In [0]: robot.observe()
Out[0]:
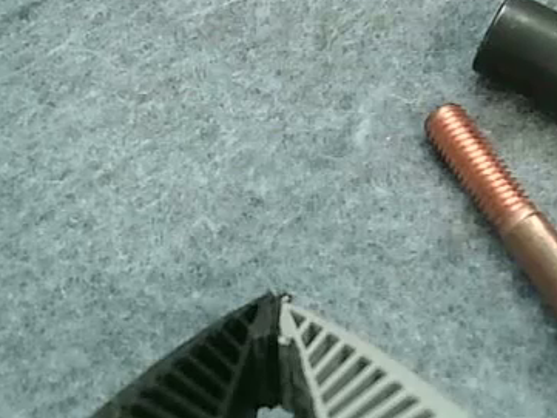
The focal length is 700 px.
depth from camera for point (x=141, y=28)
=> 16.9 centimeters
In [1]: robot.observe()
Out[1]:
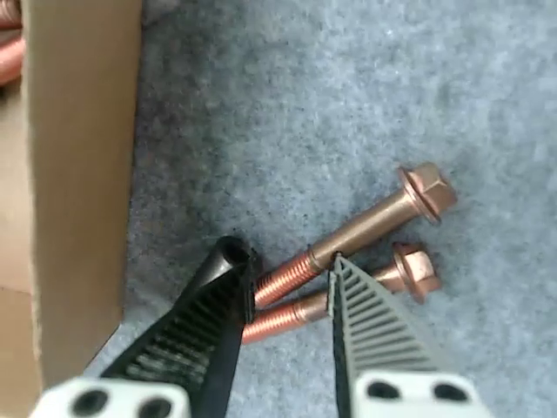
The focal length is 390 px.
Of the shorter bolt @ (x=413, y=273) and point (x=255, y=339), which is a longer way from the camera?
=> point (x=255, y=339)
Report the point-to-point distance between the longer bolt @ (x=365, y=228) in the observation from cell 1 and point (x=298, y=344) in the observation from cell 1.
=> 5.7 centimeters
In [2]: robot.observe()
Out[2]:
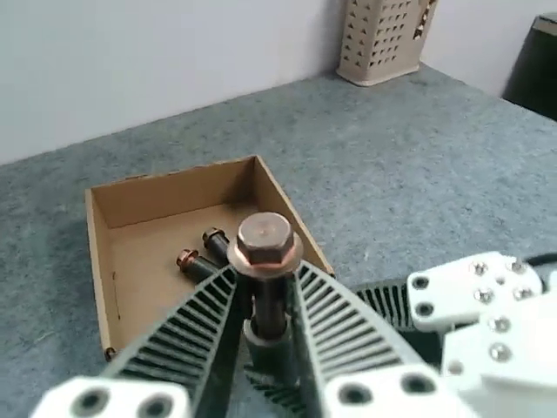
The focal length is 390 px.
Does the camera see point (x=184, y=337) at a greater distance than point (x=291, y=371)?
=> no
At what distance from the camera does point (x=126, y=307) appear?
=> 29.1 centimeters
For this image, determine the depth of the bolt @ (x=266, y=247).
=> 10.7 centimeters
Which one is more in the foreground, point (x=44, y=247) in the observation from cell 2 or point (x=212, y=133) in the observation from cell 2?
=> point (x=44, y=247) in the observation from cell 2
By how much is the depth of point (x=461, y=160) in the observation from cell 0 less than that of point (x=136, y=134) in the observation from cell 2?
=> 31.8 centimeters
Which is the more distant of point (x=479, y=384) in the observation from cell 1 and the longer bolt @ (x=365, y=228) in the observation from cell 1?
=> point (x=479, y=384) in the observation from cell 1
